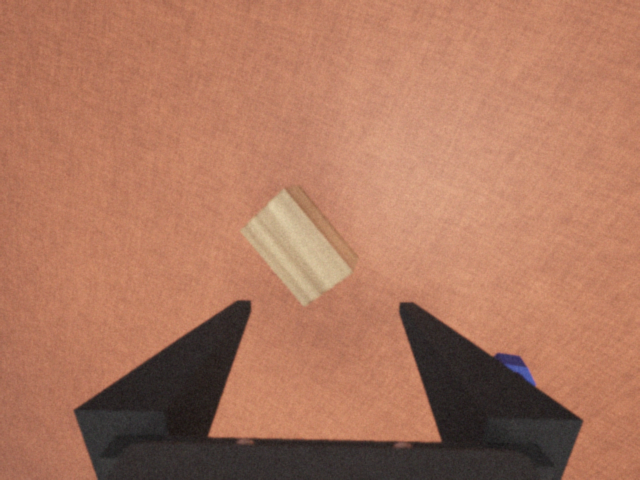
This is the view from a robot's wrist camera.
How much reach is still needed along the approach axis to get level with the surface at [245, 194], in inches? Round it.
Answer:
Approximately 2 in.
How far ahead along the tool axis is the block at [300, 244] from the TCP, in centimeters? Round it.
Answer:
Roughly 1 cm.
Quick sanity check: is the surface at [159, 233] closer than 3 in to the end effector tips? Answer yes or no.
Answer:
no
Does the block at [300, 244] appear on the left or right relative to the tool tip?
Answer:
I'd say left.
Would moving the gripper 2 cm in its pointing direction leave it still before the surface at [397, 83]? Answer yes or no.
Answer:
yes
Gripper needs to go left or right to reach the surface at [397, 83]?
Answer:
Right, no doubt.
